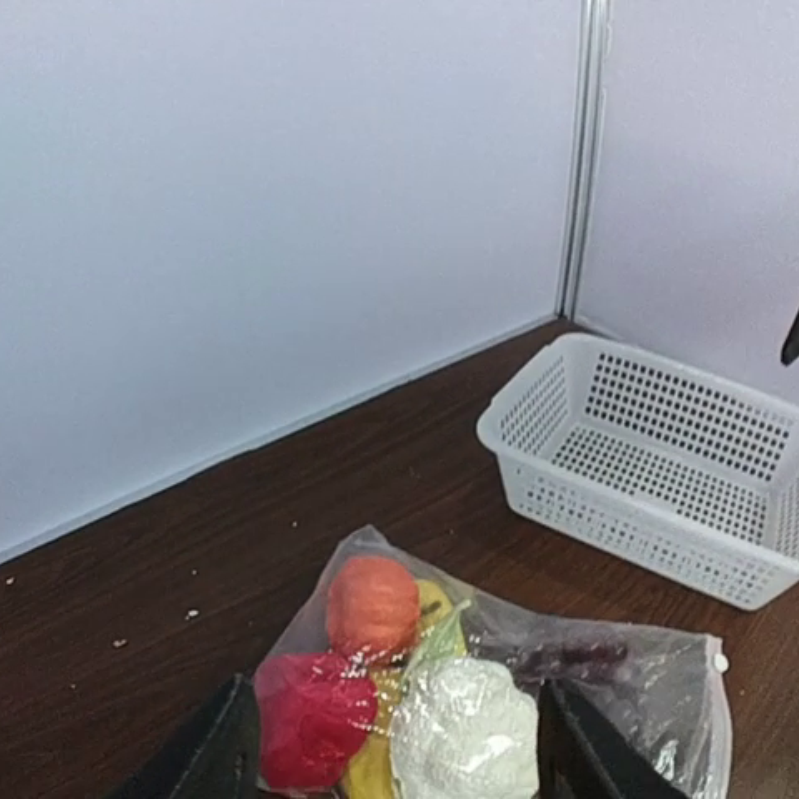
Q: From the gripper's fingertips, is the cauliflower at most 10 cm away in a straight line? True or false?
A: False.
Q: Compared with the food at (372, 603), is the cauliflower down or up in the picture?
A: Down.
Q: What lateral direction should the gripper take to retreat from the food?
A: Right.
